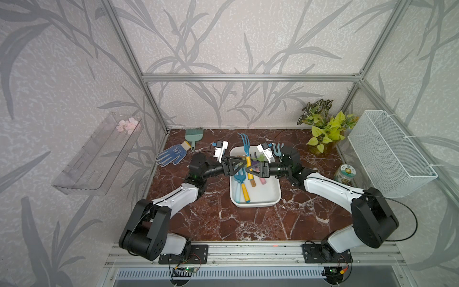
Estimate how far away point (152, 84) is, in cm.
100.7
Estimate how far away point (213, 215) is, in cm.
85.6
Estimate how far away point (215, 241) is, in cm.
79.6
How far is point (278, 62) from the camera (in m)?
0.927
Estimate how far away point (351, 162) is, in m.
1.089
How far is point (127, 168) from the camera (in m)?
0.874
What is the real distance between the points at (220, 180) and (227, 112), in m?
0.456
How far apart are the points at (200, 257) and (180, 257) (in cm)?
9.5
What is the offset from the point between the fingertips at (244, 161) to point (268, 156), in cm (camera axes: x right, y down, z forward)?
10.0, -2.6, -2.2
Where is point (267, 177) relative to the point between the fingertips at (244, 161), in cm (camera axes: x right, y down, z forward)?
8.9, 5.3, -6.8
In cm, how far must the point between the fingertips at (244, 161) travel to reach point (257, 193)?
25.8
